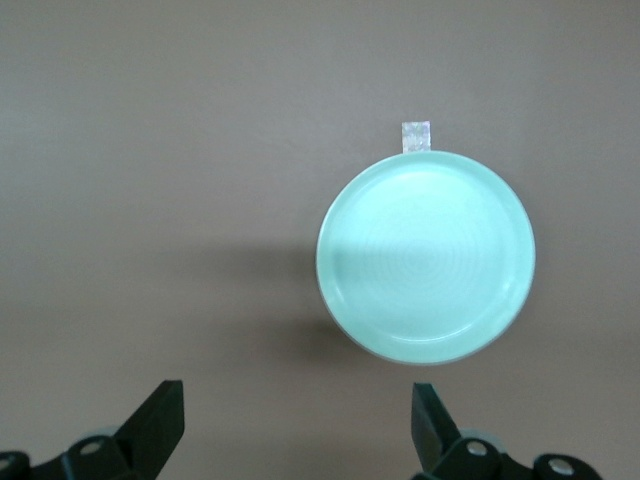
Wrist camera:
Not the pixel distance, the real one: how far is the point at (226, 172) from the point at (61, 35) in centimetres?
18.6 centimeters
Quick one: depth of the point at (565, 282) in centimetres?
34.5 centimeters
How far off is the point at (73, 143) from whoever took this picture in centimetres?
34.9 centimeters
